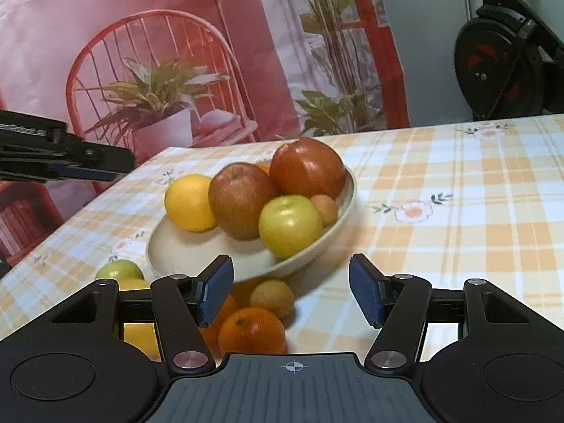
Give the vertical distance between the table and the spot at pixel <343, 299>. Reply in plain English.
Its height is 0.000 m.
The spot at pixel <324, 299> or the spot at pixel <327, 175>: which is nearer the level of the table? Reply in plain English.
It's the spot at pixel <324, 299>.
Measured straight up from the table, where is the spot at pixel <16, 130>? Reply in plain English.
Its height is 0.168 m.
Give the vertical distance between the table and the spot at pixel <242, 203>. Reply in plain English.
Its height is 0.045 m.
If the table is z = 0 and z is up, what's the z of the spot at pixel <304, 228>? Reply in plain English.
Its height is 0.033 m.
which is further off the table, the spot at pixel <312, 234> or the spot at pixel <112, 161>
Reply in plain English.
The spot at pixel <112, 161> is higher.
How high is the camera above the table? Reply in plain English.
The camera is at 0.158 m.
